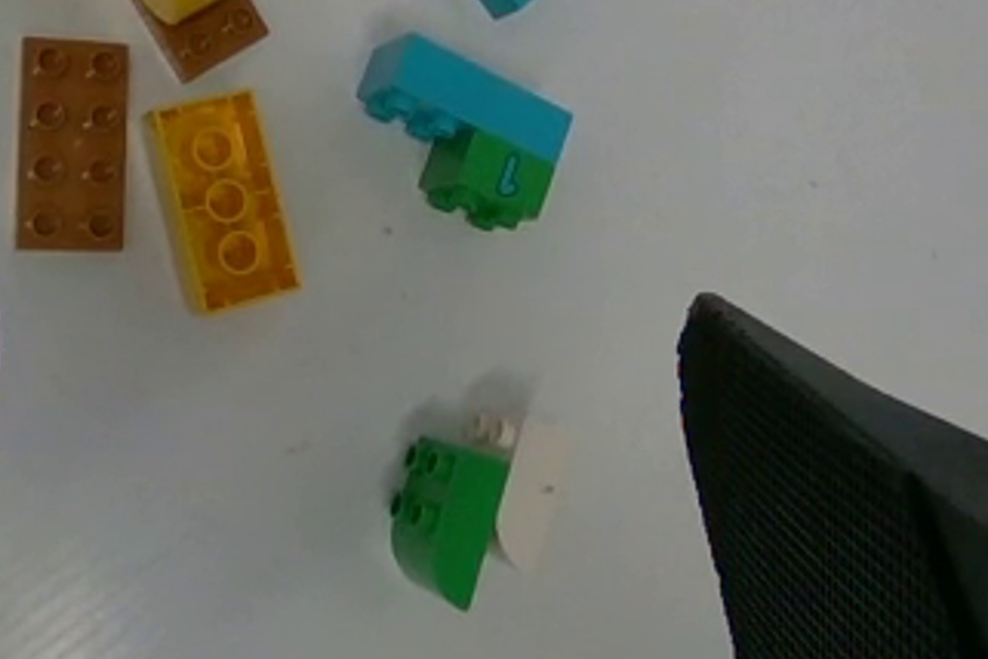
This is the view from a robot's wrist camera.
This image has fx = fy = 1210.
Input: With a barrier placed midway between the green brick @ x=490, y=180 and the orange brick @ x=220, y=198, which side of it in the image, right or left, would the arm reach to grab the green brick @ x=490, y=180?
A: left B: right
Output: B
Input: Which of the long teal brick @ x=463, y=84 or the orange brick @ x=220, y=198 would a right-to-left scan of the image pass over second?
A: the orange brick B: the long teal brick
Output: A
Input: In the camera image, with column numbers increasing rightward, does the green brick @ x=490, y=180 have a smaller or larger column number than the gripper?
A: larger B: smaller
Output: A
